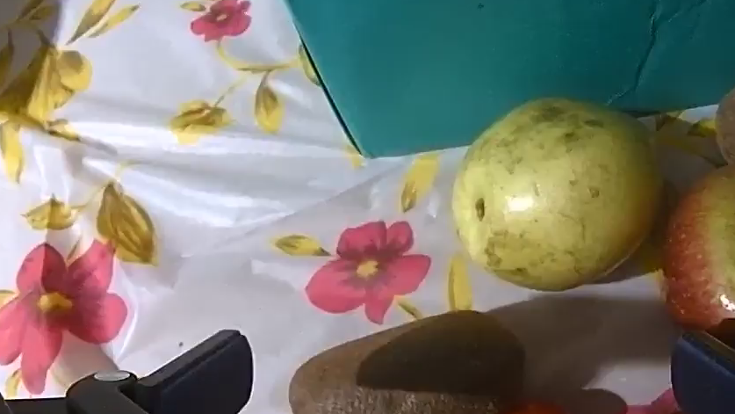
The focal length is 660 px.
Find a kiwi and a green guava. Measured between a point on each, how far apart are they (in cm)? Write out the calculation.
Kiwi: at (406, 402), depth ≈ 17.1 cm
Green guava: at (559, 191), depth ≈ 17.6 cm
Offset across the image ≈ 7.1 cm
Depth offset = 17.6 − 17.1 = 0.5 cm
Straight-line distance = √(offset across the image² + depth offset²) = √(7.1² + 0.5²) = 7.1 cm
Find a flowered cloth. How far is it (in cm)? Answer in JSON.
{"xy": [63, 142], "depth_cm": 27.4}
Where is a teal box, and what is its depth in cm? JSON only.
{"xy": [546, 10], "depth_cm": 18.5}
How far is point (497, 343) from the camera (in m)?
0.186
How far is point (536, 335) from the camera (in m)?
0.215
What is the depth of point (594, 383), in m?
0.205
